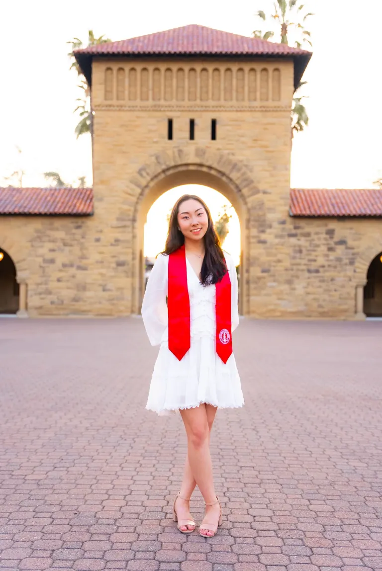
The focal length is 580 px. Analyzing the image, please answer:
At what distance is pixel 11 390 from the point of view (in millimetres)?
8391

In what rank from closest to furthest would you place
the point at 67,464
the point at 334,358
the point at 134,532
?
the point at 134,532 → the point at 67,464 → the point at 334,358

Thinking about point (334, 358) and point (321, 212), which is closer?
point (334, 358)

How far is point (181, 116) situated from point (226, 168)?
10.3 ft

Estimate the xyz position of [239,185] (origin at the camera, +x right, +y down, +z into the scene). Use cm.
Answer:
(220, -455, 2641)

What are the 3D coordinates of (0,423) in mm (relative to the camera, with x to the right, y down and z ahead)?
(-2072, 1500, 6352)

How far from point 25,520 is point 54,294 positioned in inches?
915

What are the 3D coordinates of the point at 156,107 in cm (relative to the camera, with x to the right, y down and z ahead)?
(-155, -813, 2656)

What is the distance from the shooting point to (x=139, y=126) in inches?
1048

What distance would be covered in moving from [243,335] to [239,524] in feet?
47.2

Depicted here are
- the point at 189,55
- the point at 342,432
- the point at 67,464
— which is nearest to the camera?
the point at 67,464

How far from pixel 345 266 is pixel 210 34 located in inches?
516

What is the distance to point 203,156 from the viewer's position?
26.5 meters

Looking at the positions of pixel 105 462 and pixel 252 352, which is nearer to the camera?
pixel 105 462

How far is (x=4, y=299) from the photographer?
33562mm

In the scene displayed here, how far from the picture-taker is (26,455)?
5.13 metres

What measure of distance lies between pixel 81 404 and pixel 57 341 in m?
8.78

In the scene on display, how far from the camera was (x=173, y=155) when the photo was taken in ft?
86.8

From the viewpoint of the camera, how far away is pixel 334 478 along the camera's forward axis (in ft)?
15.1

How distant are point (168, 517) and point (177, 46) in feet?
84.7

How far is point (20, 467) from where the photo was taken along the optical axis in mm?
4781

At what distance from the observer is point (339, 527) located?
3.60 meters

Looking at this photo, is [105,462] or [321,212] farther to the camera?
[321,212]
